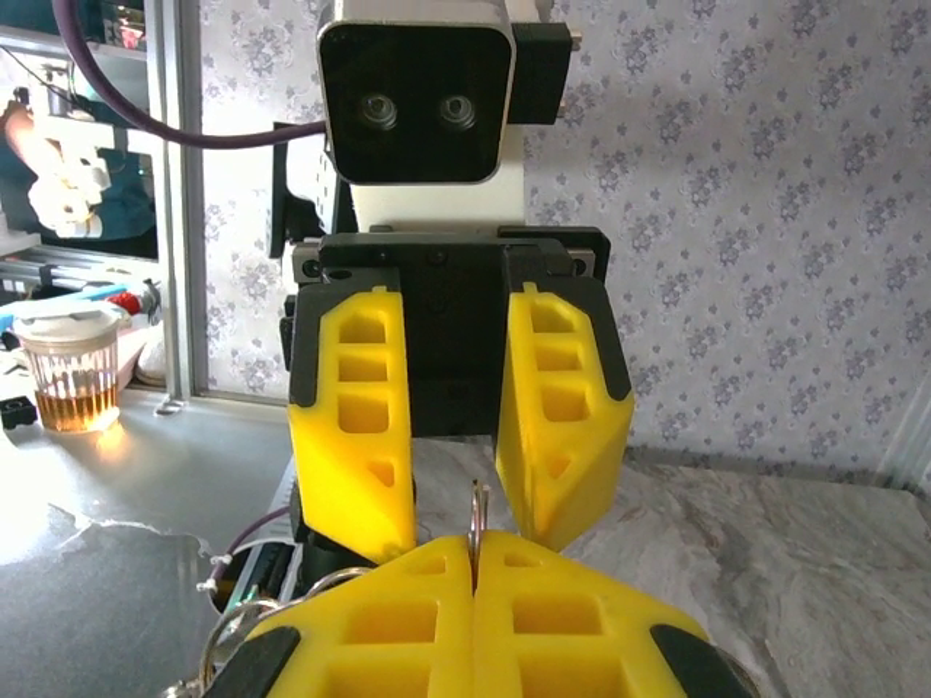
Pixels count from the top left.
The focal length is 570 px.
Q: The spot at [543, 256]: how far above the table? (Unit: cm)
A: 36 centimeters
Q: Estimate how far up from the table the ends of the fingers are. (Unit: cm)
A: 32 centimeters
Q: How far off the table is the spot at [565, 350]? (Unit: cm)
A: 34 centimeters
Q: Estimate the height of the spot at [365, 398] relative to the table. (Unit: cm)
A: 33 centimeters
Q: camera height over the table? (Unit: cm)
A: 39 centimeters
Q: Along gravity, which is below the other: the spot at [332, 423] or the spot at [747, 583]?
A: the spot at [747, 583]
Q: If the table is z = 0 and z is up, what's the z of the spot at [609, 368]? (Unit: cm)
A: 34 centimeters
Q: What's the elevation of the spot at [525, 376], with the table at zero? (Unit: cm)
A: 34 centimeters
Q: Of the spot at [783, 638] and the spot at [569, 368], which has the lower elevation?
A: the spot at [783, 638]
